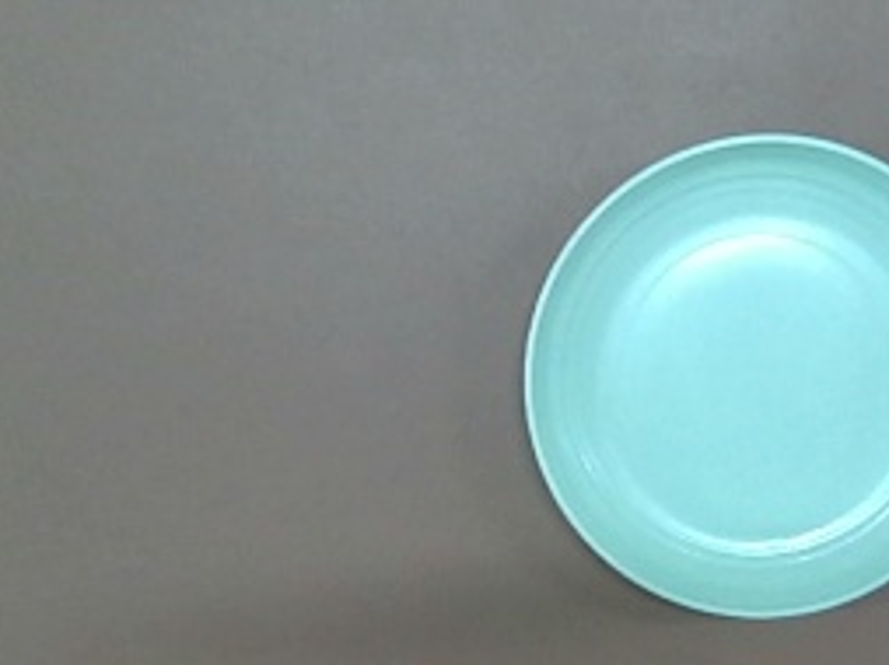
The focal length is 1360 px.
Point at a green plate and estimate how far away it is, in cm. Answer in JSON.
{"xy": [768, 334], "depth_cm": 57.0}
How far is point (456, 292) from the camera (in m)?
0.570
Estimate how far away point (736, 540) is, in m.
0.582
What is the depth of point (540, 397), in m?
0.556
